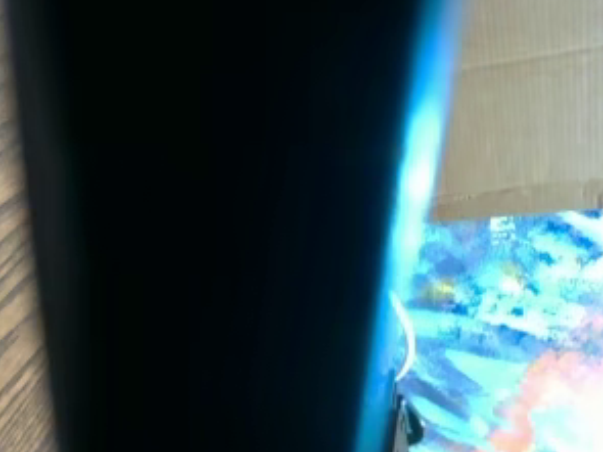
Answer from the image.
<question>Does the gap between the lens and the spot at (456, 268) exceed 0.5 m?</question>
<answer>Yes.</answer>
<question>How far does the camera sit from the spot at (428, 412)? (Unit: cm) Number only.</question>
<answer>121.3</answer>
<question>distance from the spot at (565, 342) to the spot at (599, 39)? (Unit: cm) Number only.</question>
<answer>46.0</answer>
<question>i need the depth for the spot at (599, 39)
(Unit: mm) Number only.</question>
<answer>834</answer>
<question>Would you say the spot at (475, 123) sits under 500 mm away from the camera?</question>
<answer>No.</answer>
